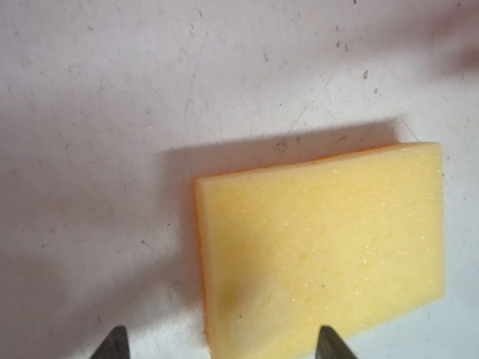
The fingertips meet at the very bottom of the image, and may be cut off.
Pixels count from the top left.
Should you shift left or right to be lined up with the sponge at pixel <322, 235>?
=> right
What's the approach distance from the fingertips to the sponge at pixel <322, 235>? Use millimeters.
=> 39
